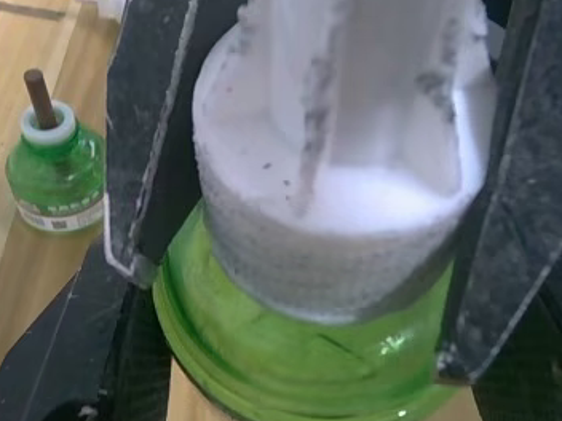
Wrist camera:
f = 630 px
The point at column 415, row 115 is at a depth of 5.3 cm.
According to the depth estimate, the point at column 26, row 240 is 29.6 cm from the camera.
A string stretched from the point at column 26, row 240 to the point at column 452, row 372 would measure 26.9 cm.
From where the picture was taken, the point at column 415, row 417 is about 7.4 cm away.
